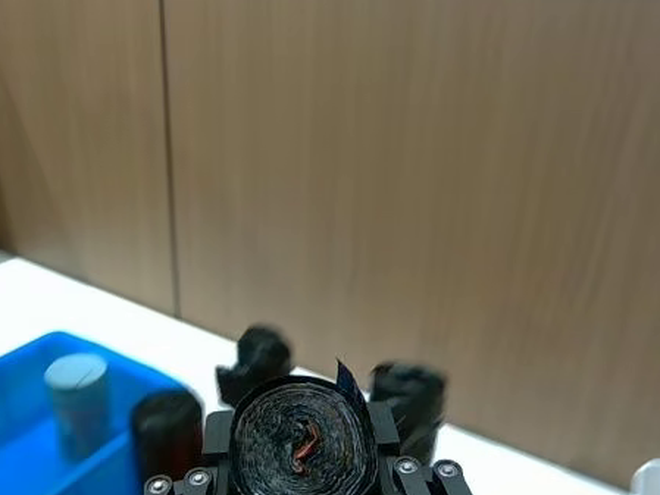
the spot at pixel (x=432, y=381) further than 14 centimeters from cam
Yes
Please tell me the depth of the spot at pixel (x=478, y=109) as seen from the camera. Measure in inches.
Around 18.1 inches
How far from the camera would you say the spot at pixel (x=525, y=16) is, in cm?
Around 42.4 centimeters
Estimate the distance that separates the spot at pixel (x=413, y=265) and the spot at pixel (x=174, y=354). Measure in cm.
Around 29.4 centimeters
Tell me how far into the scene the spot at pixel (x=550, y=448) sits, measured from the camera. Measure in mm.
Around 523 millimeters
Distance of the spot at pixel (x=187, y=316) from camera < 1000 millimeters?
Yes
